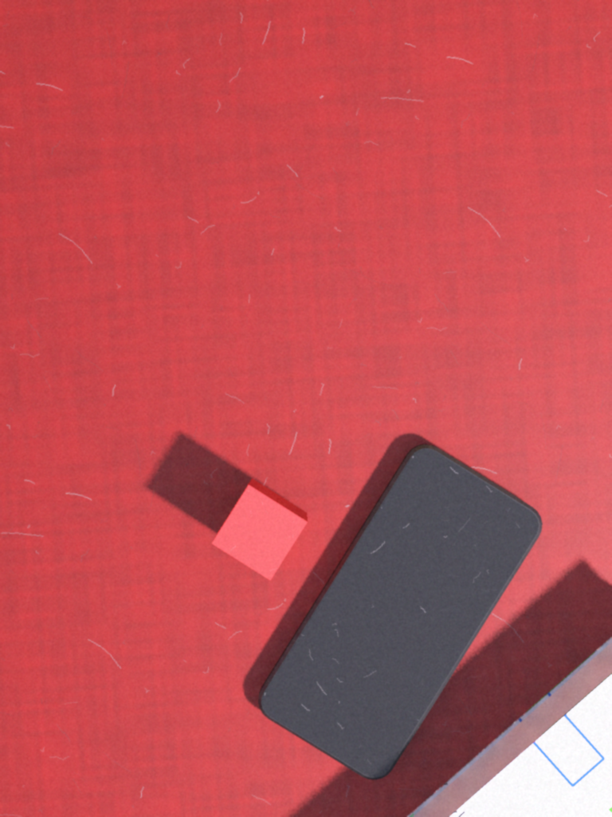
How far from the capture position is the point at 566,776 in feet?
1.501

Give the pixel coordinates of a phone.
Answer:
[399, 612]

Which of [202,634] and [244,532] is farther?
[202,634]

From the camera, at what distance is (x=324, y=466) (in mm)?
485

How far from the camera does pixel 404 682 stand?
480mm

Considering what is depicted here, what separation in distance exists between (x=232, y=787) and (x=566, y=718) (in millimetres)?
153

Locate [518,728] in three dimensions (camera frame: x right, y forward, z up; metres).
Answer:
(0.095, 0.485, -0.143)

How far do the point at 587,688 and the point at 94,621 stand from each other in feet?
0.719

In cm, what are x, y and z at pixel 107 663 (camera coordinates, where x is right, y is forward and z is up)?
(-9.0, 48.8, -11.5)

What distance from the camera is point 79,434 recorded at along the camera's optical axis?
485mm

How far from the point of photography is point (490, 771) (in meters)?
0.469

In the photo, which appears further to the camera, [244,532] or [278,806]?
[278,806]

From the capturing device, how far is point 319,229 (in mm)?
482

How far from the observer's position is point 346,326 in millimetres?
483

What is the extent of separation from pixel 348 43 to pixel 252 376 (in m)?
0.153

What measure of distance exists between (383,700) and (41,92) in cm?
30.9

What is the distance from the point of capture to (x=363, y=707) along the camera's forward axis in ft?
1.577
